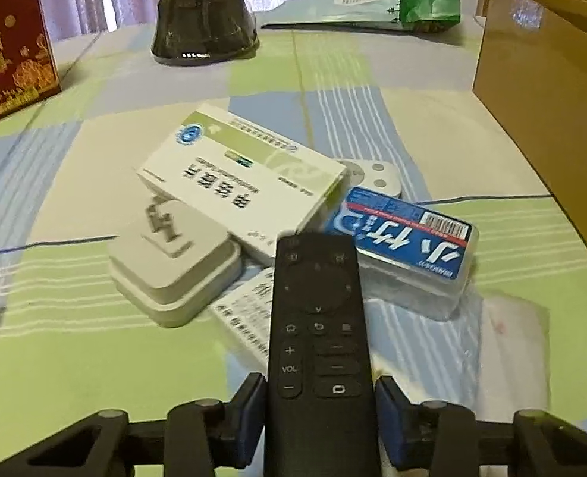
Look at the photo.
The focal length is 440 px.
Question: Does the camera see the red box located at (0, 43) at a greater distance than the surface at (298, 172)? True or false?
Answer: true

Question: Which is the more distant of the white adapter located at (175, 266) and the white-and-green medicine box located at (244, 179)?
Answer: I'd go with the white-and-green medicine box.

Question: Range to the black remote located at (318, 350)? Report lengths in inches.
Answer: It's about 6.2 in away.

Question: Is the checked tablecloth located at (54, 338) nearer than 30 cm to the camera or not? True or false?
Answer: true

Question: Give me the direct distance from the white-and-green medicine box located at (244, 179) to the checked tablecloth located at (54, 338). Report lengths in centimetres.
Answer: I'd say 14.4 cm.

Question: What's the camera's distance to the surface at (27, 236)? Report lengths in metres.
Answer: Somewhere near 0.279 m.

